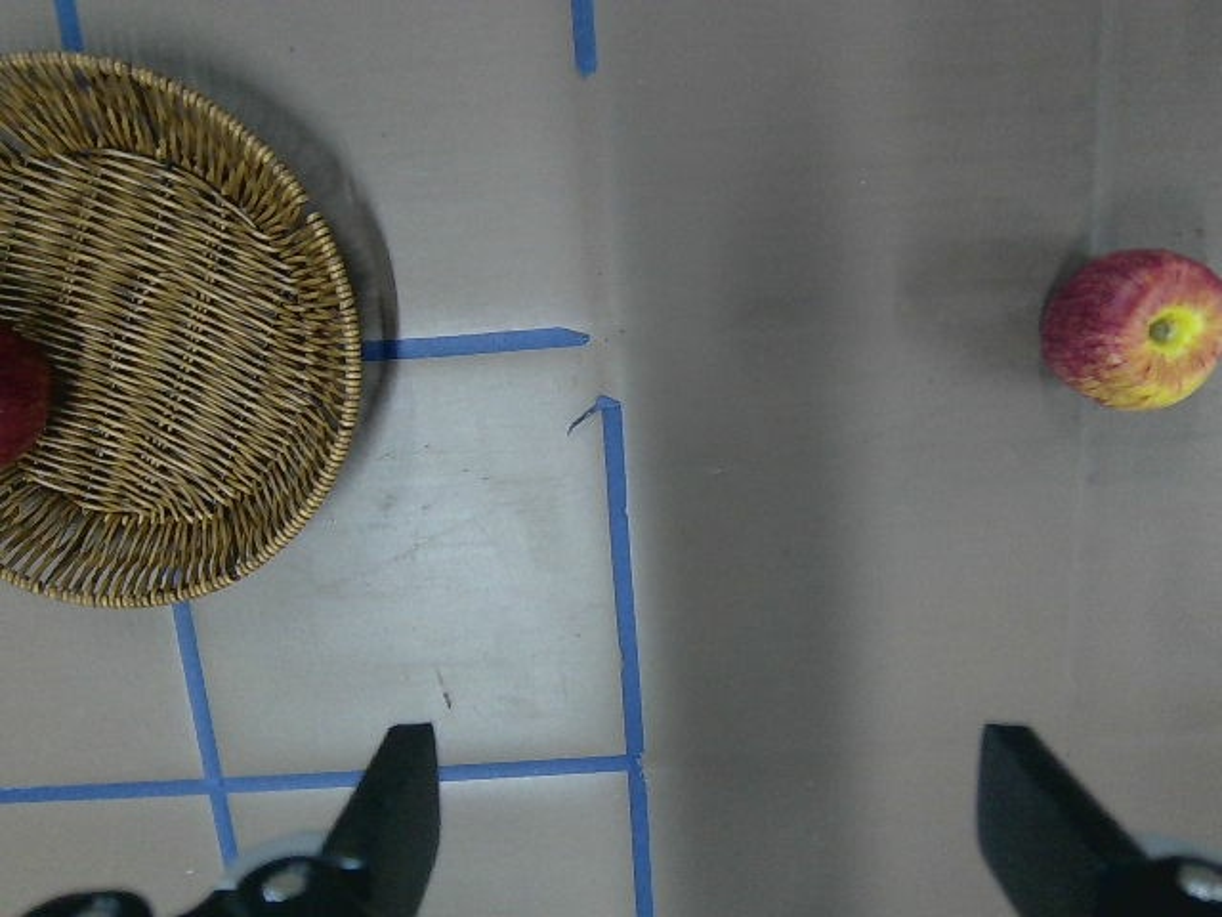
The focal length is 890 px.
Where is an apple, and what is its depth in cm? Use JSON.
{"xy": [1131, 333], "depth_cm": 38.1}
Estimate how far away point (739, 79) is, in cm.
41.4
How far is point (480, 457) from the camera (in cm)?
45.8
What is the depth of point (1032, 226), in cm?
43.0
